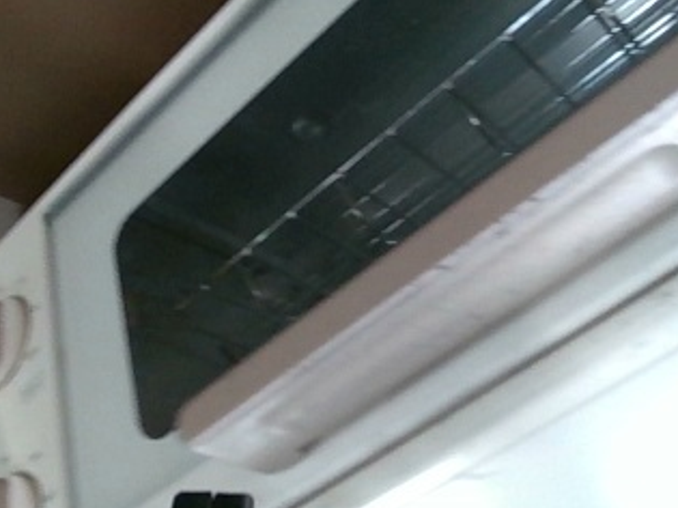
Which would the camera see as farther away: the spot at (648, 82) or the spot at (177, 369)? Return JSON. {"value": "spot at (177, 369)"}
The spot at (26, 54) vs the spot at (463, 272): is the first one nearer the camera? Return JSON. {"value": false}
please estimate depth for the spot at (605, 257)
I need it in inches. Return JSON. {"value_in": 6.4}
I want to know how far the spot at (205, 173) is from the camera. I need it in inches. Return JSON. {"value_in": 10.6}
How far away from the viewer does the spot at (330, 354) sit in inches? Return JSON. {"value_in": 6.6}
Tell me the distance between the spot at (330, 354) and the spot at (177, 369). I need it in inches. Return JSON. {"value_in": 3.4}
